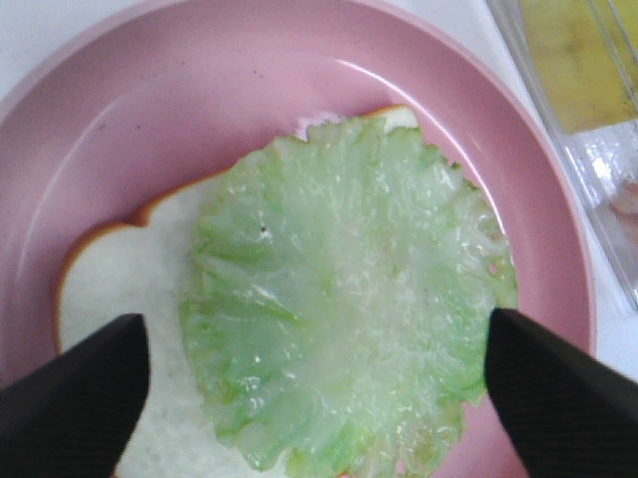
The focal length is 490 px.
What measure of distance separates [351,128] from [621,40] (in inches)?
3.94

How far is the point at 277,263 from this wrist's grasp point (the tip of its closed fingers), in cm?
3.2

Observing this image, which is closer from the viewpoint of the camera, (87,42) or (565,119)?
(87,42)

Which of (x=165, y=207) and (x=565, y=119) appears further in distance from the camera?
(x=565, y=119)

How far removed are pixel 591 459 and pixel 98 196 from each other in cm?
13.8

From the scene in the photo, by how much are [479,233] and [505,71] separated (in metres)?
0.085

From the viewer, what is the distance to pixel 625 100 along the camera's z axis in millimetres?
181

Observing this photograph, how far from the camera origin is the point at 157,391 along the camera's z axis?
0.101 metres

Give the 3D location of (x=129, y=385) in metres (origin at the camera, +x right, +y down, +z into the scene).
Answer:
(-0.034, 0.031, 0.090)

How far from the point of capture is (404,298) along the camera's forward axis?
16.1 centimetres

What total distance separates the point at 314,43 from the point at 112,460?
0.138 metres

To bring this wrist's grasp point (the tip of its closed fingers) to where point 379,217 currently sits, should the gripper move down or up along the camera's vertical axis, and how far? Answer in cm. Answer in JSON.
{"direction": "up", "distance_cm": 3.2}

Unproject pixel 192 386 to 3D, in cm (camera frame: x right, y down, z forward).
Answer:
(-3.5, 4.7, 13.8)

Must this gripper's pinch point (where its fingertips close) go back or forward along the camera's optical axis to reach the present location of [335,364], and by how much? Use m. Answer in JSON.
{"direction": "forward", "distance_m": 0.030}

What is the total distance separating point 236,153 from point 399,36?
0.068m

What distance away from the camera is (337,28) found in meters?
0.167

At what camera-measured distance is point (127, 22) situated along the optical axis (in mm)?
135

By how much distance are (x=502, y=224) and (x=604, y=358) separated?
0.291 ft

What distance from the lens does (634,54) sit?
0.557 feet

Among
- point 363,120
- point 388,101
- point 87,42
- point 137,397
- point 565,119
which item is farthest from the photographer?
point 565,119

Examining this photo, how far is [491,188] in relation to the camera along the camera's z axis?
193 millimetres

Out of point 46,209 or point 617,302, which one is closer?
point 46,209

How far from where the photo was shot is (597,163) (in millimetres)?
213

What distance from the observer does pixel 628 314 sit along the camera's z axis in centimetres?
23.1

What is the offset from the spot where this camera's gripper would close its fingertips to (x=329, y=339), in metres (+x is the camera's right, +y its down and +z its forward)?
(0.004, 0.006, 0.030)

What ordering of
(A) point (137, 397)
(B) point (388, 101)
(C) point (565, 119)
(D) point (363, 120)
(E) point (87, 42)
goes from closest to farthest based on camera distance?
1. (A) point (137, 397)
2. (E) point (87, 42)
3. (D) point (363, 120)
4. (B) point (388, 101)
5. (C) point (565, 119)

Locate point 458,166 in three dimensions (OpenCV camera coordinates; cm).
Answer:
(5.0, -1.8, 17.5)
